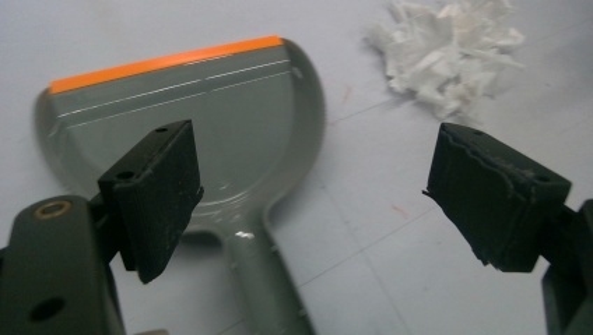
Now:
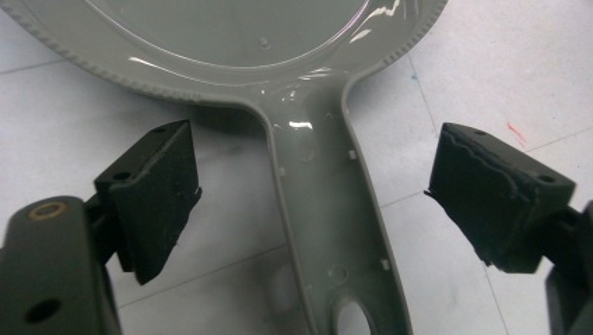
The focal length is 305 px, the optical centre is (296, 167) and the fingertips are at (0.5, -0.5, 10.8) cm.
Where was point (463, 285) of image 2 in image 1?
[384, 328]
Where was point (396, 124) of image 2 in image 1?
[316, 220]
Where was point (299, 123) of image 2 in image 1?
[244, 233]
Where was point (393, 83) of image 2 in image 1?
[309, 193]
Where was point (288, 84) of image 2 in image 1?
[235, 210]
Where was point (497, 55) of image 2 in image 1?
[376, 162]
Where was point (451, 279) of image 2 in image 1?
[373, 324]
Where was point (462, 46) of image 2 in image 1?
[351, 161]
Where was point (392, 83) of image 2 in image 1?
[308, 193]
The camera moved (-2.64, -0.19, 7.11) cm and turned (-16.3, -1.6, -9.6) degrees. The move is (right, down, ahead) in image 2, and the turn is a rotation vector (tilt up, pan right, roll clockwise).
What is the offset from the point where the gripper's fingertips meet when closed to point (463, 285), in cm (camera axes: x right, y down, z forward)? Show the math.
Match in image 1: (384, 328)
Lens distortion: small
Without the rotation = (384, 328) rotated by (16.3, 1.6, 9.6) degrees = (365, 242)
Shift in x = 365 − 463 = -98 px
Pixels from centre = 365 − 296 = 69 px
Depth = (focal length × move right − pixels from centre × move ahead) / shift = (305 × (-2.64) − 69 × 7.11) / (-98) = (-805.2 − 490.59) / (-98) = -1295.79 / (-98) = 13.2 cm
Right of the camera = (x − centre x) × depth / focal length = (463 − 296) × 13.2 / 305 = 7.2 cm
Down from the camera = (y − centre y) × depth / focal length = (285 − 167) × 13.2 / 305 = 5.1 cm
From the fingertips = (right, down, depth) − fingertips = (7.2, 5.1, 13.2) − (0.5, -0.5, 10.8) = (6.7, 5.6, 2.4) cm
Between the fingers? no
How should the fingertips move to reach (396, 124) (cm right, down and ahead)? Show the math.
Match in image 1: (316, 220)
Lens distortion: small
Without the rotation = (316, 220) rotated by (16.3, 1.6, 9.6) degrees = (323, 136)
Shift in x = 323 − 396 = -73 px
Pixels from centre = 323 − 296 = 27 px
Depth = (focal length × move right − pixels from centre × move ahead) / shift = (305 × (-2.64) − 27 × 7.11) / (-73) = (-805.2 − 191.97) / (-73) = -997.17 / (-73) = 13.7 cm
Right of the camera = (x − centre x) × depth / focal length = (396 − 296) × 13.7 / 305 = 4.5 cm
Down from the camera = (y − centre y) × depth / focal length = (124 − 167) × 13.7 / 305 = -1.9 cm
From the fingertips = (right, down, depth) − fingertips = (4.5, -1.9, 13.7) − (0.5, -0.5, 10.8) = (4.0, -1.4, 2.9) cm
Between the fingers? no
